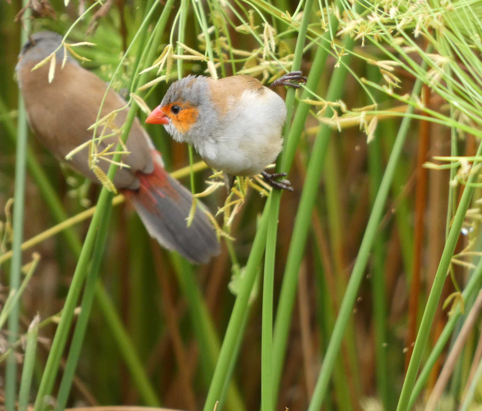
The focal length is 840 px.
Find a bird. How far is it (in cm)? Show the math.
Location: (143, 160)
Endpoints: (22, 48), (210, 256)
Span in pixels = sqrt((210 - 22)^2 + (256 - 48)^2) = 280 px
True span: about 9.2 cm
Depth = focal length * true span / span in pixels = 840 * 9.2 / 280 = 27.6 cm
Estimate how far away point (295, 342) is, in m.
0.339
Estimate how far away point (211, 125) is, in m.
0.189
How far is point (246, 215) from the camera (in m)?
0.343
